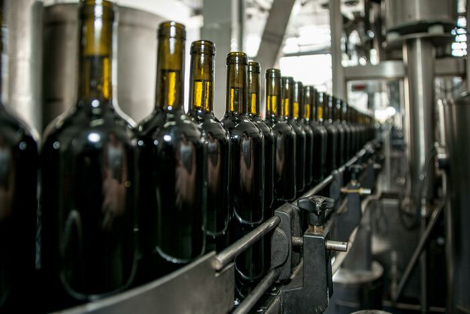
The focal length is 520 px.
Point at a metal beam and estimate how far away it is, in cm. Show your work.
Location: (400, 70)
Edges: (345, 72), (464, 66)
Size in the image = √((464 − 345)² + (72 − 66)²) = 119 px
Actual size ≈ 57.7 cm
Depth = focal length × actual size ÷ size in the image = 520 × 57.7 ÷ 119 = 252.1 cm
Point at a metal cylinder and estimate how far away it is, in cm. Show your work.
Location: (419, 112)
Edges: (416, 202), (419, 38)
Size in the image = √((419 − 416)² + (202 − 38)²) = 164 px
Actual size ≈ 75.7 cm
Depth = focal length × actual size ÷ size in the image = 520 × 75.7 ÷ 164 = 240.0 cm
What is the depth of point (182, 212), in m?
0.54
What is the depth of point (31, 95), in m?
0.77
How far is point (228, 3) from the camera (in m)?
1.65
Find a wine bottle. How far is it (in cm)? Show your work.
Location: (170, 167)
Edges: (170, 21), (170, 271)
Size in the image = 271 − 21 = 250 px
Actual size ≈ 25.8 cm
Depth = focal length × actual size ÷ size in the image = 520 × 25.8 ÷ 250 = 53.7 cm
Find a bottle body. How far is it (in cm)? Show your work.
Location: (88, 204)
Edges: (86, 300), (89, 115)
Size in the image = √((89 − 86)² + (300 − 115)²) = 185 px
Actual size ≈ 16.2 cm
Depth = focal length × actual size ÷ size in the image = 520 × 16.2 ÷ 185 = 45.5 cm
